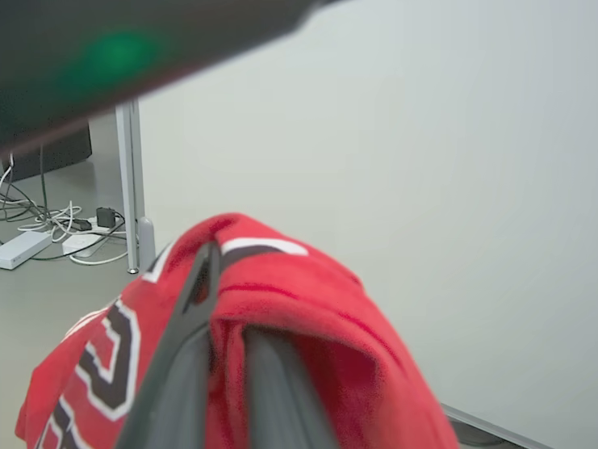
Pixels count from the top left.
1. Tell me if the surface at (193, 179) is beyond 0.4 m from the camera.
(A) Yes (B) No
A
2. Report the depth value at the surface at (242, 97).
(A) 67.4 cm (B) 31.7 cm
A
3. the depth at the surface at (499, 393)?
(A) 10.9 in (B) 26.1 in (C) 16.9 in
B
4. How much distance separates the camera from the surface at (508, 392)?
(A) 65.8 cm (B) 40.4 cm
A
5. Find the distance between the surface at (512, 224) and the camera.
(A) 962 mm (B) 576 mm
B
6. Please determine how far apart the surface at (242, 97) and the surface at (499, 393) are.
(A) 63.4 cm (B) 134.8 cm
A
